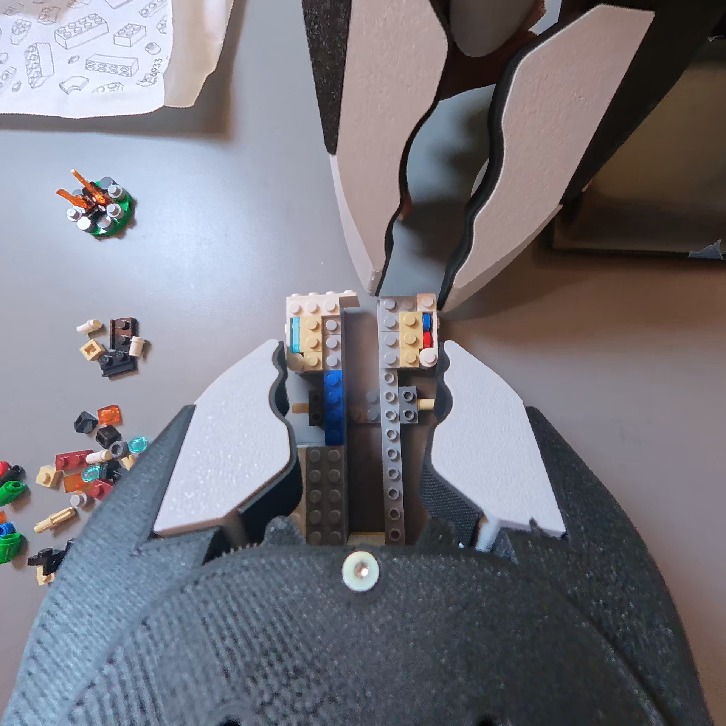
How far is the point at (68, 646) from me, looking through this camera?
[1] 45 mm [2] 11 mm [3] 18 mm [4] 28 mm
1
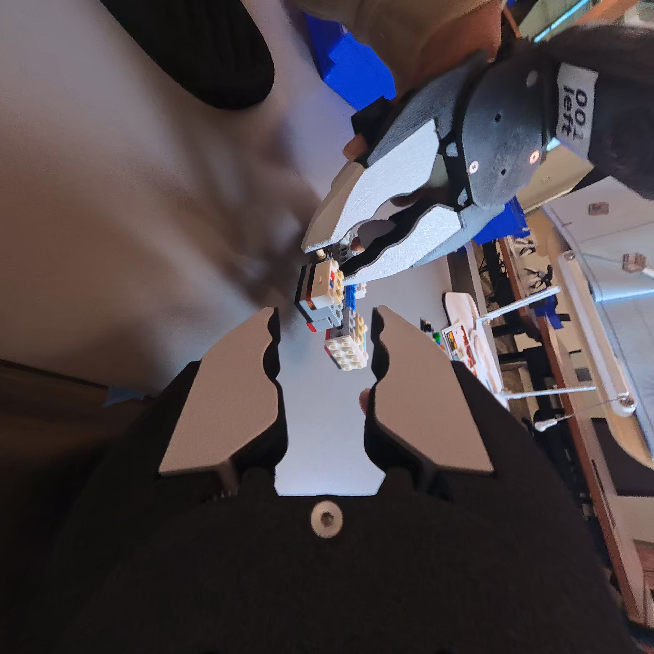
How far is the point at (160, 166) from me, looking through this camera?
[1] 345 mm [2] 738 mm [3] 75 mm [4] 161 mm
4
